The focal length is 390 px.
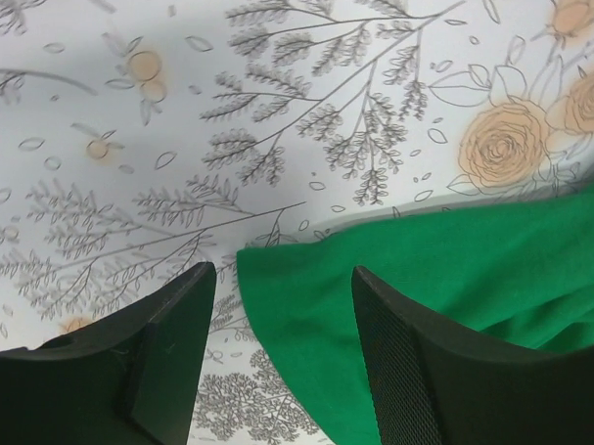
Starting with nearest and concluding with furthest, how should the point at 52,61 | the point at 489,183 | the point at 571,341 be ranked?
the point at 52,61 → the point at 489,183 → the point at 571,341

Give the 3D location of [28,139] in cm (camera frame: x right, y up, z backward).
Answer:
(-11.7, 3.6, -16.1)

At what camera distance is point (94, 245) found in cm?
18.4

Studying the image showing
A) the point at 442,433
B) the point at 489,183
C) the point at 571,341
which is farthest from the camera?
the point at 571,341

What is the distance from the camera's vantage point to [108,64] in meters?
0.151

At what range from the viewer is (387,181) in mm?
177

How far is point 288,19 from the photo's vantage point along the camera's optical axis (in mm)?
147

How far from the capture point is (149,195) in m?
0.175

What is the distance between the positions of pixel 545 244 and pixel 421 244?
55 millimetres

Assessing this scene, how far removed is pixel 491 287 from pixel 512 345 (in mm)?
118

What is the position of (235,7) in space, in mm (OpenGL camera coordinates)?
(-23, 82, -145)

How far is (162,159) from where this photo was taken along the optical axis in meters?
0.168

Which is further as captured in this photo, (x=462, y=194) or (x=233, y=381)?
(x=233, y=381)

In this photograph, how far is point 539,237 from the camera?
0.175 meters

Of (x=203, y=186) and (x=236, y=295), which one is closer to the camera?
(x=203, y=186)

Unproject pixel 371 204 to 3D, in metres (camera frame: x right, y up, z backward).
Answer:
(0.035, 0.008, -0.181)

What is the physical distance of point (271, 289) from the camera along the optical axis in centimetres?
18.2

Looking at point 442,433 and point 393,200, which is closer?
point 442,433

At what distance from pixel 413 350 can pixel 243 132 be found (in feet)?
0.389

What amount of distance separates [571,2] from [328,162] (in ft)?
0.361

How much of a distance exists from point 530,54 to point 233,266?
159 mm

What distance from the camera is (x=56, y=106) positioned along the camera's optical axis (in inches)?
6.15
